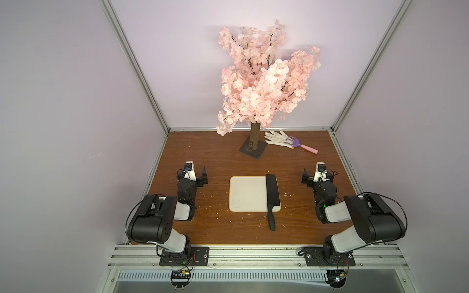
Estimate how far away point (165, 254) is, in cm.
75.3
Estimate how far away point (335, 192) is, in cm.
68.9
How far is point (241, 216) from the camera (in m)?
0.86
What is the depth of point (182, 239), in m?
0.64
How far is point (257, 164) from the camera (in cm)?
105.9
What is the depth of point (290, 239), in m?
0.80
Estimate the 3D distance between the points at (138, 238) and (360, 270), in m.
0.84
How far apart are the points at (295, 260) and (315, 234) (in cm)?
15.0
